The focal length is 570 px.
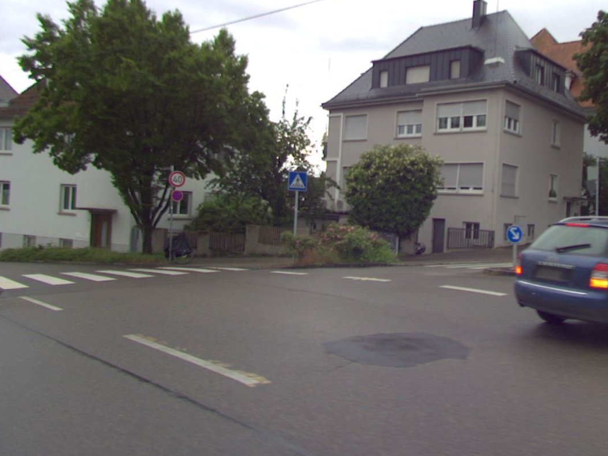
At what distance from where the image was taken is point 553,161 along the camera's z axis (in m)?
30.4

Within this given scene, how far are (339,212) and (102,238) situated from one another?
13087 millimetres

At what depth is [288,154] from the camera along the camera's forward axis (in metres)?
27.8

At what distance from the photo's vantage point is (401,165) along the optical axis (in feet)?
78.2

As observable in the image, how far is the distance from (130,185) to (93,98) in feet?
11.4

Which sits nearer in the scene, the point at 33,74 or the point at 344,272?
the point at 344,272

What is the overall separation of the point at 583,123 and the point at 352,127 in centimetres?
1435

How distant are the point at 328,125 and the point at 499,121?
40.9ft

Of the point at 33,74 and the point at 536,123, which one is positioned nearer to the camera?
the point at 33,74

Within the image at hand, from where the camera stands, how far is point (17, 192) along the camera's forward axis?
3384 centimetres

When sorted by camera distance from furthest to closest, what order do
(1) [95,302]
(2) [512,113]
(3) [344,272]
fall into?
(2) [512,113]
(3) [344,272]
(1) [95,302]

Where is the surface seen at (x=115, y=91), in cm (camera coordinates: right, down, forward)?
(-648, -463, 2080)

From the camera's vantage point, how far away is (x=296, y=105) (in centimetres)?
2923

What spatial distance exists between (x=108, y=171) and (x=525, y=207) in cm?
1966

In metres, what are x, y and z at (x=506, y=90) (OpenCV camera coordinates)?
(9.72, -6.44, 26.26)

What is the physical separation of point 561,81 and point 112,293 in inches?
1123

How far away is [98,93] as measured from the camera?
22679 mm

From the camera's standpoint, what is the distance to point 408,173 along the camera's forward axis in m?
24.0

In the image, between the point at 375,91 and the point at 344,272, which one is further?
the point at 375,91

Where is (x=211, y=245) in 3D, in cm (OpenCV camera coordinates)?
(-434, 78, 2831)

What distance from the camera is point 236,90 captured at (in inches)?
904

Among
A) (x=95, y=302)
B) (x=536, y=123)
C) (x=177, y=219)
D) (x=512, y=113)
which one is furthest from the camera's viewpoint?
(x=177, y=219)

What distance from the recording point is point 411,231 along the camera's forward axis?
25.3 m
